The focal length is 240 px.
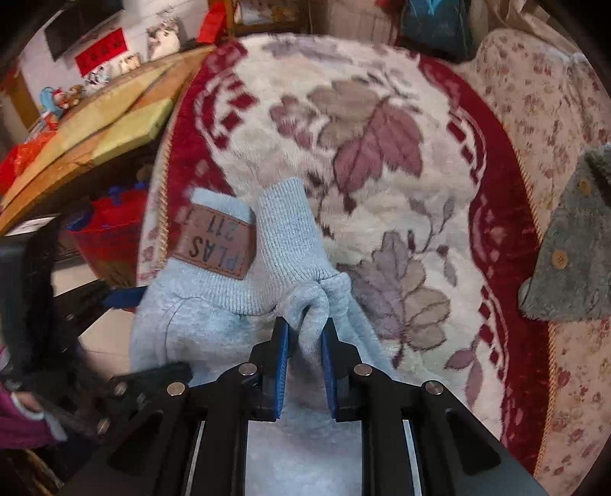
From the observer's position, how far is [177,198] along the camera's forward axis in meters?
0.22

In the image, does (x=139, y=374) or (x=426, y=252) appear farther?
(x=426, y=252)

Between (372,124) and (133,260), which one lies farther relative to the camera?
(133,260)

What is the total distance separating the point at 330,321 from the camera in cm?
12.0

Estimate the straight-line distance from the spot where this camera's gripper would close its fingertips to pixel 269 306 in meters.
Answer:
0.02

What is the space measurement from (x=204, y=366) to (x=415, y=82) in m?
0.41

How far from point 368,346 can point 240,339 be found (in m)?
0.10

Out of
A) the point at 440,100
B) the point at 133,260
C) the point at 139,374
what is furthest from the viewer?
the point at 133,260

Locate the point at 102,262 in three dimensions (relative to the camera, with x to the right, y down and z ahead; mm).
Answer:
(-449, 0, 388)

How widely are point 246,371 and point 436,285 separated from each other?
0.23m

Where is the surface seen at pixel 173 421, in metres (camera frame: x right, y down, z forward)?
(-0.037, 0.045, 0.048)

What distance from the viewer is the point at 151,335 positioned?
0.11 meters

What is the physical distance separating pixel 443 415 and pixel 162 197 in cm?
29.3

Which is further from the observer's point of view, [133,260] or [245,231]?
[133,260]

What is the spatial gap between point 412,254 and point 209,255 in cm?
20.9

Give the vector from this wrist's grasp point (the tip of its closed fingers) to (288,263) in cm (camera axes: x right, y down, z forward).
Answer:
(-0.9, -3.6, 0.9)

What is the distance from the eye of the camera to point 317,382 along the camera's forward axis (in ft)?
0.39

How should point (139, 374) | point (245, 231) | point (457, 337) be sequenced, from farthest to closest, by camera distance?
point (457, 337), point (245, 231), point (139, 374)

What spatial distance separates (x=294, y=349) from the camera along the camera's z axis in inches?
4.65

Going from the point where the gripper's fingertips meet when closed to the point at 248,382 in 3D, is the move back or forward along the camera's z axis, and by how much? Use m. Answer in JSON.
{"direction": "back", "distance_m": 0.056}

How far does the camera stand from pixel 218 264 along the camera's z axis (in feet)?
0.46

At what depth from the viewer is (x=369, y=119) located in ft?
0.70

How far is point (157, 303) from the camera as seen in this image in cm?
12.2

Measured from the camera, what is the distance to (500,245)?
0.24 m

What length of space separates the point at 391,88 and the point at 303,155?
0.16 m

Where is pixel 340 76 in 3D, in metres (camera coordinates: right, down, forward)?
(0.049, -0.233, 0.223)

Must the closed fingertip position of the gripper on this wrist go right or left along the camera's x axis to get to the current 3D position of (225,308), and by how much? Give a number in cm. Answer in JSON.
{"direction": "left", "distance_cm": 4.6}
